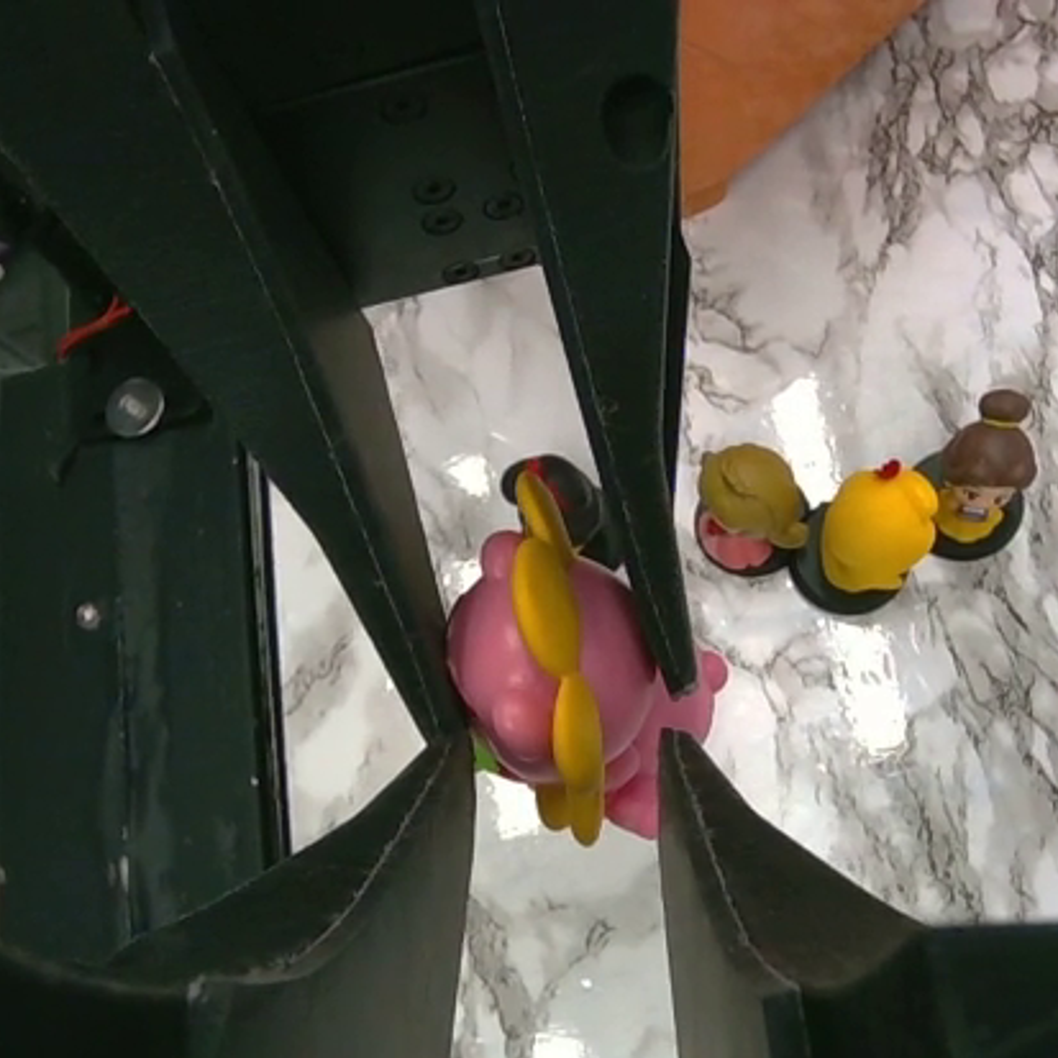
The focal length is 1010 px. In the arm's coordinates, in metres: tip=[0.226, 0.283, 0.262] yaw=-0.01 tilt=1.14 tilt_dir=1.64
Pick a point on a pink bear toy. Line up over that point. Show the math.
Pink bear toy: at (505, 690)
Spot straight below the gripper: (565, 753)
Error right in the picture ~ -0.006 m
Error up in the picture ~ 0.008 m
Picture right, in the arm's axes = (cos(yaw), sin(yaw)) = (cos(-0.01), sin(-0.01)) = (1.000, -0.010)
Picture up, in the arm's axes = (-sin(yaw), cos(yaw)) = (0.010, 1.000)
Move = error right * picture right + error up * picture up = -0.006 * (1.000, -0.010) + 0.008 * (0.010, 1.000) = (-0.006, 0.008) m
New position = tip + move = (0.226, 0.283) + (-0.006, 0.008) = (0.220, 0.291) m
Length of the move = sqrt((-0.006)**2 + 0.008**2) = 0.010 m
Lined up already (within 0.02 m)? 0.010 < 0.02, so yes
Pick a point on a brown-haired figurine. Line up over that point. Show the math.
Brown-haired figurine: at (984, 472)
Spot straight below the gripper: (565, 753)
Error right in the picture ~ 0.108 m
Error up in the picture ~ 0.117 m
Picture right, in the arm's axes = (cos(yaw), sin(yaw)) = (cos(-0.01), sin(-0.01)) = (1.000, -0.010)
Picture up, in the arm's axes = (-sin(yaw), cos(yaw)) = (0.010, 1.000)
Move = error right * picture right + error up * picture up = 0.108 * (1.000, -0.010) + 0.117 * (0.010, 1.000) = (0.109, 0.116) m
New position = tip + move = (0.226, 0.283) + (0.109, 0.116) = (0.335, 0.399) m
Length of the move = sqrt(0.109**2 + 0.116**2) = 0.159 m
Lined up already (within 0.02 m)? 0.159 >= 0.02, so no
